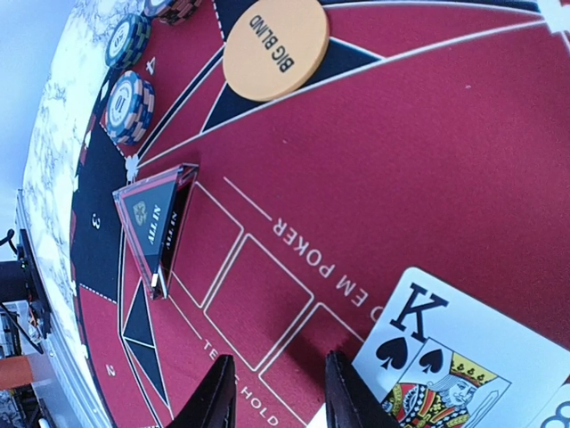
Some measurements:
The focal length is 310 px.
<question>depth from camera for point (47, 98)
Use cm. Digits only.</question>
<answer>34.1</answer>
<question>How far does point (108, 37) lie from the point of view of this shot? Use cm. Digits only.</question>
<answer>21.5</answer>
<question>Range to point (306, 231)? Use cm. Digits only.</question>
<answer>10.1</answer>
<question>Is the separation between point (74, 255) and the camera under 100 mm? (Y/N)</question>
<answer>N</answer>
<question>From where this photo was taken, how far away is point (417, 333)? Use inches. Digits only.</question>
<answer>3.1</answer>
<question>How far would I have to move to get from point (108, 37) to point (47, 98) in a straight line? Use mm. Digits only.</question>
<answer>224</answer>
